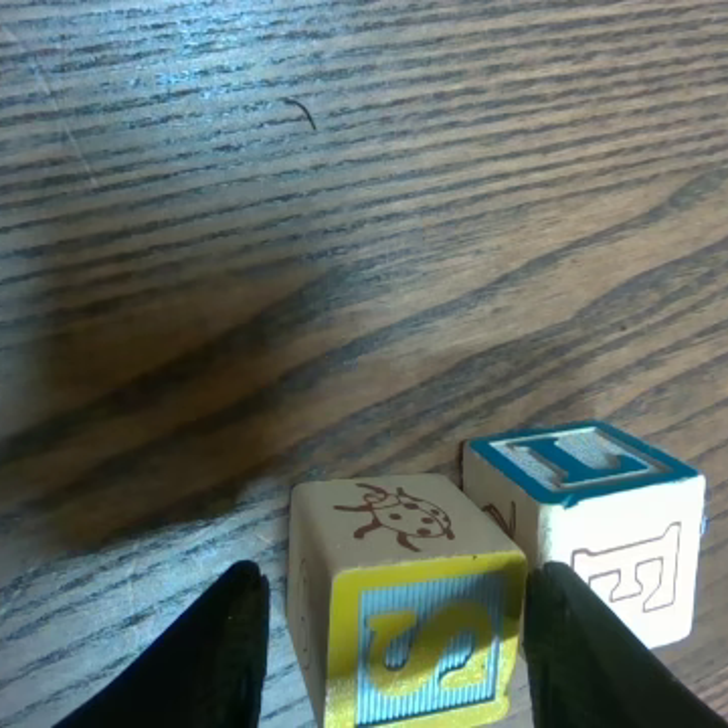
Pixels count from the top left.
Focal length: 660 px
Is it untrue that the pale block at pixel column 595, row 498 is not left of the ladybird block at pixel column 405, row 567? no
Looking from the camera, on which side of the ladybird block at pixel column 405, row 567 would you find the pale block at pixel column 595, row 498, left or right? right
